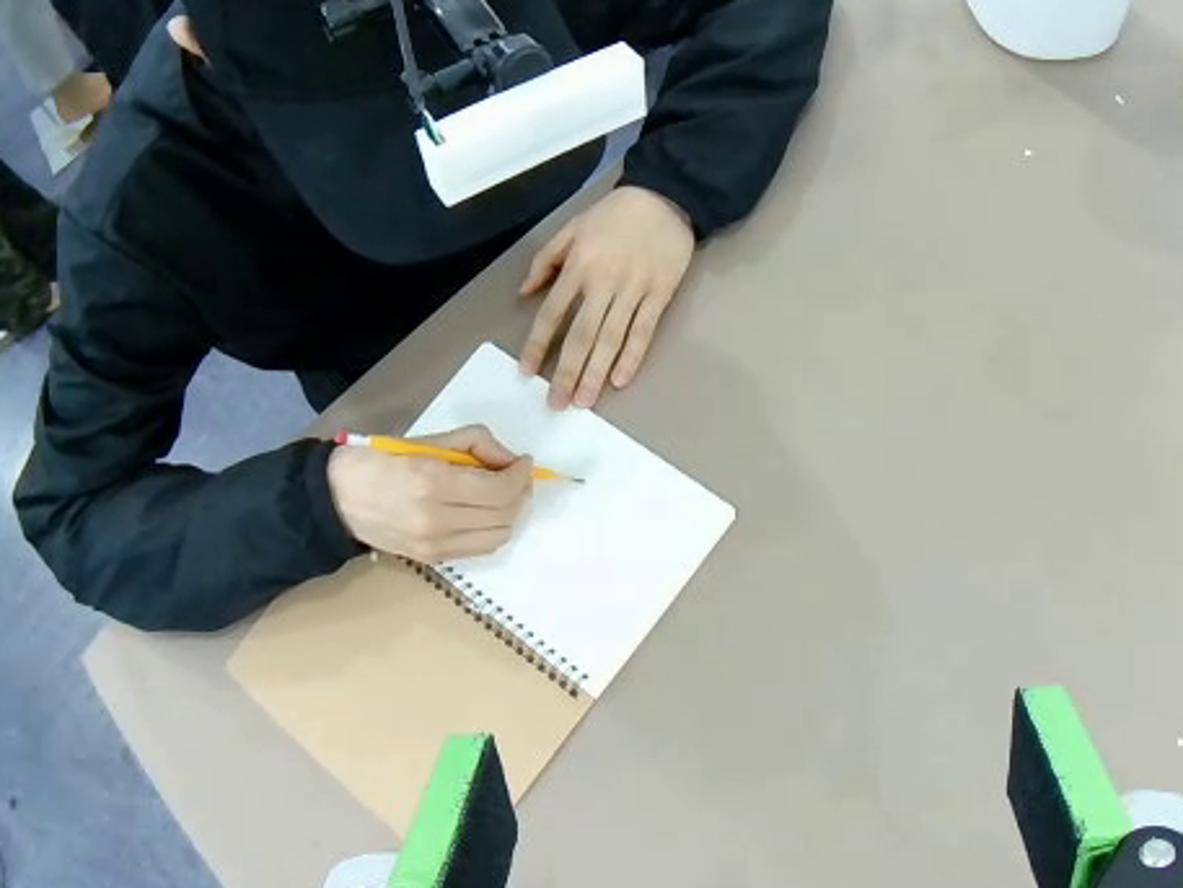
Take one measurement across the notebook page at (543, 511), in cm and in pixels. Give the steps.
Actual size ~ 13.2 cm
Endpoints: (482, 591), (610, 425)
Size in the image = sqrt((610 - 482)**2 + (591 - 425)**2) = 210 px
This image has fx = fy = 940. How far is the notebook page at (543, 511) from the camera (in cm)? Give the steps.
Depth = focal length * actual size / size in the image = 940 * 13.2 / 210 = 59.1 cm
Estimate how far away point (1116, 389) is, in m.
0.574
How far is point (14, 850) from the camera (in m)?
1.345
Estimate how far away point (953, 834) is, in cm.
48.9
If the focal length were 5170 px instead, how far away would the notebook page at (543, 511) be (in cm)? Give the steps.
Depth = focal length * actual size / size in the image = 5170 * 13.2 / 210 = 325.0 cm
